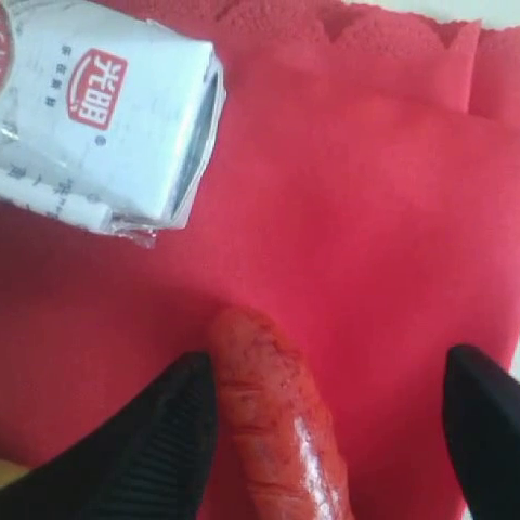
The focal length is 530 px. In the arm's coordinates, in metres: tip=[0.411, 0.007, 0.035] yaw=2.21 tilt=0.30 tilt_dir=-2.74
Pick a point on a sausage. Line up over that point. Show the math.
Sausage: pixel (275, 423)
Spot straight below the gripper: (314, 339)
Error right in the picture ≈ -0.011 m
Error up in the picture ≈ -0.018 m
Picture right, in the arm's axes = (cos(yaw), sin(yaw)) = (cos(2.21), sin(2.21)) = (-0.597, 0.803)
Picture up, in the arm's axes = (-sin(yaw), cos(yaw)) = (-0.803, -0.597)
Move = error right · picture right + error up · picture up = -0.011 · (-0.597, 0.803) + (-0.018) · (-0.803, -0.597) = (0.021, 0.002) m
Goal = tip + move = (0.411, 0.007) + (0.021, 0.002) = (0.432, 0.009) m
Length of the move = √(0.021² + 0.002²) = 0.021 m
Lined up before the move (within 0.02 m)? 0.021 ≥ 0.02, so no
